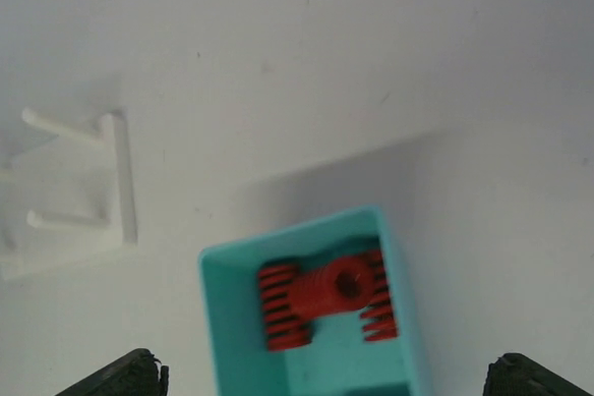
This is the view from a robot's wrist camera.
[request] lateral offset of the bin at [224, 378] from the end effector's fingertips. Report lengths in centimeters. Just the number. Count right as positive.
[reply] -5.3
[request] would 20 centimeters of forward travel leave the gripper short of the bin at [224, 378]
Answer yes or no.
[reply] No.
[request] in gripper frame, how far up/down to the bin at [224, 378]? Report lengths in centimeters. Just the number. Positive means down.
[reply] 9.7
